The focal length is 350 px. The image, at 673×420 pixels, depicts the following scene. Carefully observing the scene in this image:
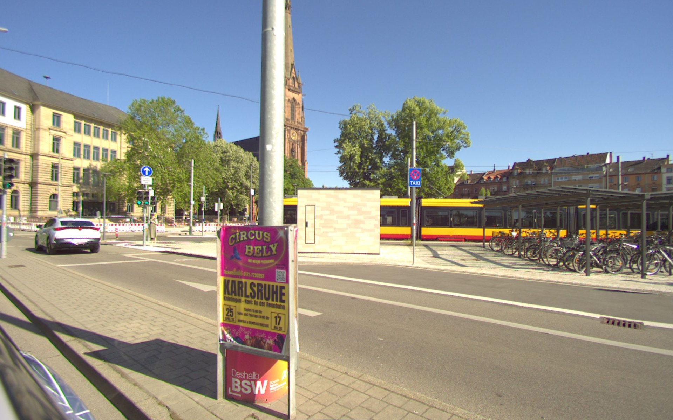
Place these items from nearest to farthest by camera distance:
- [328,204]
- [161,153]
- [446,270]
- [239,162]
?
[446,270]
[328,204]
[161,153]
[239,162]

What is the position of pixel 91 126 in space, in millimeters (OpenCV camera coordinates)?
(-44174, -14796, 64337)

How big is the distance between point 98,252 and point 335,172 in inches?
1725

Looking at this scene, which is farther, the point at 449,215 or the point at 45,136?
the point at 45,136

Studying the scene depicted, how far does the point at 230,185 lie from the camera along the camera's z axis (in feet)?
209

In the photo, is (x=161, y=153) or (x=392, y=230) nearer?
(x=392, y=230)

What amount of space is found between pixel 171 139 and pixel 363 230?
158 feet

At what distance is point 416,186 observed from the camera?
38.5 feet

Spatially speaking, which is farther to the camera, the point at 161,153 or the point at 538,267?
the point at 161,153

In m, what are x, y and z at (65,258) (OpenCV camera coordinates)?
(-10.78, 1.95, 14.16)

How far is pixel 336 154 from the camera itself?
60.5 metres

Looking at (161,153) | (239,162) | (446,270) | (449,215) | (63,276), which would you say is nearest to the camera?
(63,276)

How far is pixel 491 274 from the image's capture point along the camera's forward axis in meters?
9.76

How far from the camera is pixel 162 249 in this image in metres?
18.9

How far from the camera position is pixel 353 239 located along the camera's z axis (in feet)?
50.0

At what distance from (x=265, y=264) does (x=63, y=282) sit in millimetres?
5912

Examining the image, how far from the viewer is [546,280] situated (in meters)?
8.84

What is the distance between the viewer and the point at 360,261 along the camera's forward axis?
12824mm

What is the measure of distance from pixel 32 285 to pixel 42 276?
1.31 meters

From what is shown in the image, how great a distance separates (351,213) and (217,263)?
5.86m

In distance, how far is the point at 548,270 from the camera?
11.1 metres

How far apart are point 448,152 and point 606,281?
48.9 meters

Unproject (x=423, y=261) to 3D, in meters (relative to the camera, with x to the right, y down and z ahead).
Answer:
(3.54, 1.97, 13.33)
